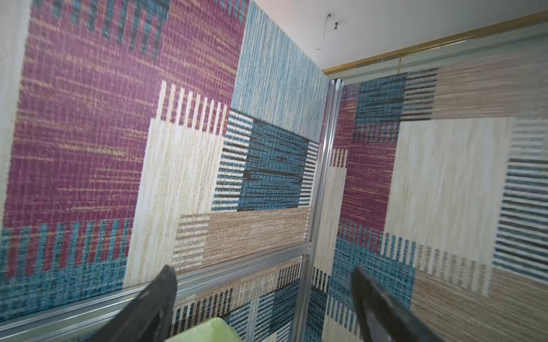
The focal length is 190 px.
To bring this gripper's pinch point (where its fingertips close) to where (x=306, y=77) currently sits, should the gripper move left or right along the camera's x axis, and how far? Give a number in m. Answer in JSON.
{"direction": "right", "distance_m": 0.130}

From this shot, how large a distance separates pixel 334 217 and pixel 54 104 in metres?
0.696

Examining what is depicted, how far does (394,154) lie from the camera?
54.7cm

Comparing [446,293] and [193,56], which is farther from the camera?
[446,293]

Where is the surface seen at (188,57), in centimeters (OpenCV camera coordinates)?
(-12.9, -17.6, 33.4)

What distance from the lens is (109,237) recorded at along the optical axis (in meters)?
0.297

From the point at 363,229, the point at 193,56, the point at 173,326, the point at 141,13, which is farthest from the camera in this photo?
the point at 363,229

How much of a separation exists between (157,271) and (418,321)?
407mm

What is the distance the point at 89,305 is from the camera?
0.276 m

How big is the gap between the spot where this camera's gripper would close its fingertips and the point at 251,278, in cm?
50.6

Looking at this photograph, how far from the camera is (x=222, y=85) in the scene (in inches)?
15.15

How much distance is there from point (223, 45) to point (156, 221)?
0.333 metres

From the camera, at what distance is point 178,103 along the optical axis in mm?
334

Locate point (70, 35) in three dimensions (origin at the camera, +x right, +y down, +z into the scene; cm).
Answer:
(-23.8, -15.1, 23.7)

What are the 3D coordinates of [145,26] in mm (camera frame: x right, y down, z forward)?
(-174, -194, 286)

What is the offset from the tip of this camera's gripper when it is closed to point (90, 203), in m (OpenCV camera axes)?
(-0.247, 0.001, 0.181)

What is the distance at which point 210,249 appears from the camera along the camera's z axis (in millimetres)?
428

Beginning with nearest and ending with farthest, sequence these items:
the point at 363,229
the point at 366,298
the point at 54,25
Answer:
the point at 366,298
the point at 54,25
the point at 363,229

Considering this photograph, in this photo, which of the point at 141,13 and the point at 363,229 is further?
the point at 363,229

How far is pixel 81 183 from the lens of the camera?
265mm

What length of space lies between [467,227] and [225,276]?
55.4 cm

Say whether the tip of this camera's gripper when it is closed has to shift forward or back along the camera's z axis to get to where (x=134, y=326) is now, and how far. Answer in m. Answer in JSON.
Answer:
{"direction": "back", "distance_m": 0.031}

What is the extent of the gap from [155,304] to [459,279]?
2.089 feet

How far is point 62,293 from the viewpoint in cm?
27.0

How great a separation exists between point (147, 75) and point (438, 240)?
697 mm

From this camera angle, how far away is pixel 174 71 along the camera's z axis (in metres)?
0.322

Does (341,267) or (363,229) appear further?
(341,267)
